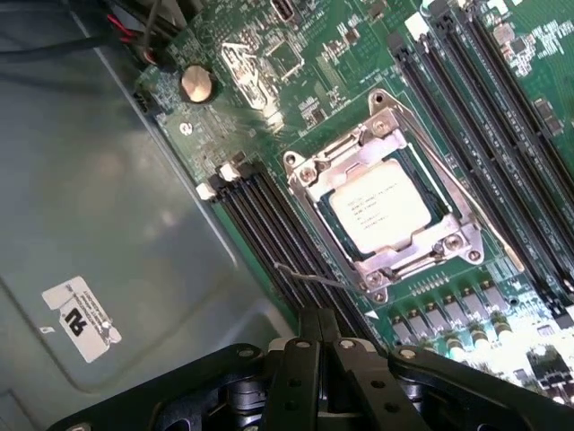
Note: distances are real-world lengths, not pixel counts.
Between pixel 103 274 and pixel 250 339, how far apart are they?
3.65 inches

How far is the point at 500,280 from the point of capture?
18.1cm

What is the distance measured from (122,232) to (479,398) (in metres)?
0.153

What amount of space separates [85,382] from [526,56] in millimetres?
218

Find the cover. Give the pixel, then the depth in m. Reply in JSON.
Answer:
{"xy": [444, 243], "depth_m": 0.179}

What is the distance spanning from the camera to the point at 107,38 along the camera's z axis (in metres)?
0.184

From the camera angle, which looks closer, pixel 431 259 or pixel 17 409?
pixel 17 409

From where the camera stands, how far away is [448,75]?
0.161m

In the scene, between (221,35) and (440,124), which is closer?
(440,124)

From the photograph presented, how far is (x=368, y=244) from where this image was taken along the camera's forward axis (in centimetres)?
19.1

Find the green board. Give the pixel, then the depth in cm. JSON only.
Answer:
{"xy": [297, 54], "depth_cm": 18.3}

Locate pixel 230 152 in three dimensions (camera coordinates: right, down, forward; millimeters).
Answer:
(-34, -40, 211)

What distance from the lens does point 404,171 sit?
0.576 ft

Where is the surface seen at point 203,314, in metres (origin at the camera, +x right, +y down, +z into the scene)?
(-0.043, 0.049, 0.181)

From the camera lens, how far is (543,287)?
17.1 cm

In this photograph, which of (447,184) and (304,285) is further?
(304,285)

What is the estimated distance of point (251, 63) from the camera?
7.57 inches

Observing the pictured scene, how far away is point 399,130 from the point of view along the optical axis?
171 mm

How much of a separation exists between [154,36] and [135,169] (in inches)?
3.21

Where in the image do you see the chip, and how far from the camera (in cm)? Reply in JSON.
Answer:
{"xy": [385, 210], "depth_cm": 18.3}
